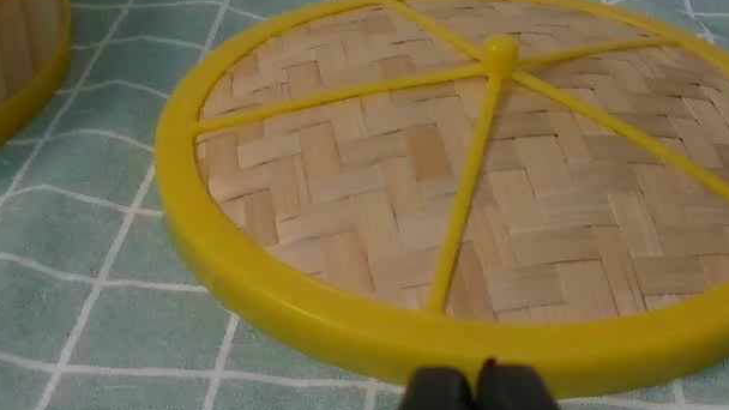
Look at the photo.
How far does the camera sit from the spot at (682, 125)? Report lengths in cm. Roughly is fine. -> 41 cm
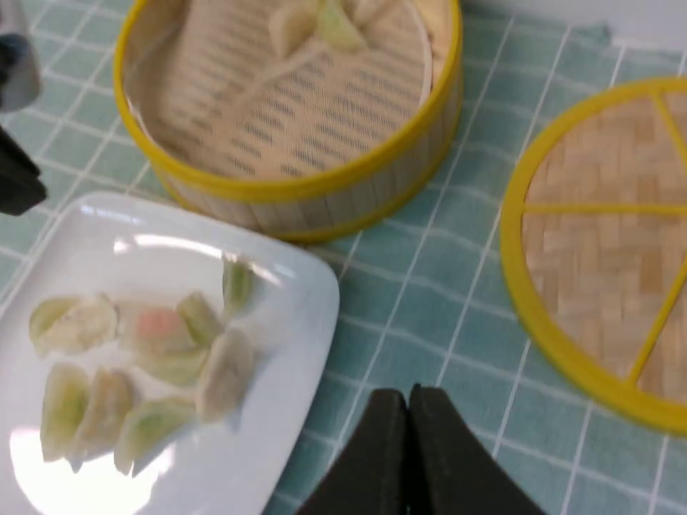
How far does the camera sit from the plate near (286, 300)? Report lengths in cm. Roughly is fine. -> 46 cm
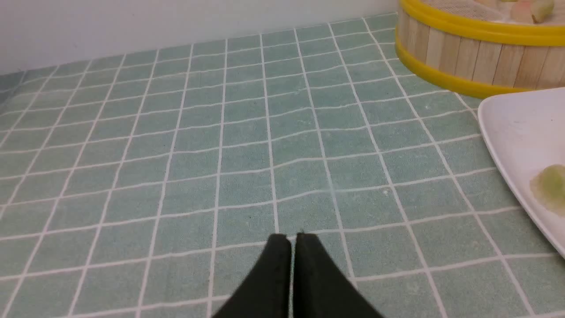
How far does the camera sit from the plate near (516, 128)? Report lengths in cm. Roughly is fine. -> 33 cm
